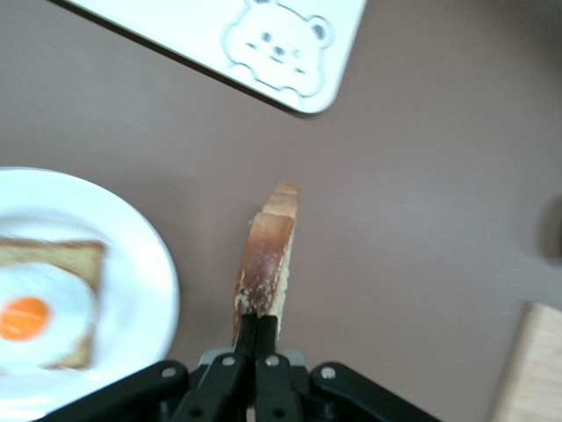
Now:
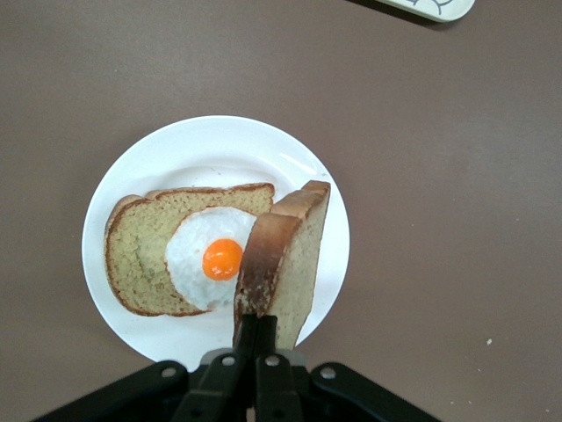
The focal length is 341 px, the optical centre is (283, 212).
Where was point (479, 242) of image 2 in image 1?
[324, 317]
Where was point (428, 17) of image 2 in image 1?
[292, 107]
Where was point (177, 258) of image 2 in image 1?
out of view
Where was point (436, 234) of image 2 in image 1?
hidden
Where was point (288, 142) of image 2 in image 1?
[120, 206]
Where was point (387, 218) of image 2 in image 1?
[231, 286]
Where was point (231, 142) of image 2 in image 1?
[58, 198]
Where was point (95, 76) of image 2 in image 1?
out of view
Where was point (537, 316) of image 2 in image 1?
hidden
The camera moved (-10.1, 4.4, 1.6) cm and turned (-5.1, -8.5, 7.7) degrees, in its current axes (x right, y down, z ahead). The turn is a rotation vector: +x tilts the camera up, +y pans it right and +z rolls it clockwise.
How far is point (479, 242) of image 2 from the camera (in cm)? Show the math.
Same point in image 1: (324, 317)
Lens distortion: small
Without the rotation = (324, 317) rotated by (5.1, 8.5, -7.7) degrees = (387, 278)
Parallax in x = 387 − 479 = -92 px
Pixels from centre = 387 − 283 = 104 px
Depth = (focal length × move right − pixels from centre × move ahead) ÷ parallax = (341 × (-10.1) − 104 × 1.6) ÷ (-92) = (-3444.1 − 166.4) ÷ (-92) = -3610.5 ÷ (-92) = 39.2 cm
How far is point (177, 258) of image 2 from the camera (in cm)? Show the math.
Same point in image 1: out of view, so can't triangulate
Depth ≈ 27.5 cm
